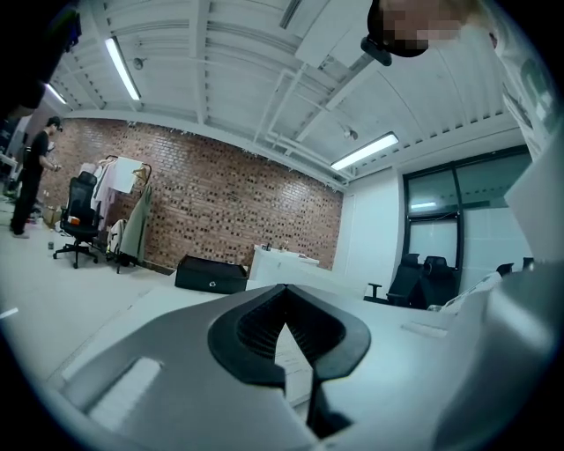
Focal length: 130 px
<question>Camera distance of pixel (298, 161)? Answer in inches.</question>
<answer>101.5</answer>
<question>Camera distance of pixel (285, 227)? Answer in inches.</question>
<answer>96.1</answer>
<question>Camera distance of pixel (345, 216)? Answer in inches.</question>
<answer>113.3</answer>
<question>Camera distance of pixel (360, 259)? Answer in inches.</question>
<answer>88.1</answer>
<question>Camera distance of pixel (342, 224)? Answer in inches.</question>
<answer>113.7</answer>
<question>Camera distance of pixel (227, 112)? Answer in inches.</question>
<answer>71.6</answer>
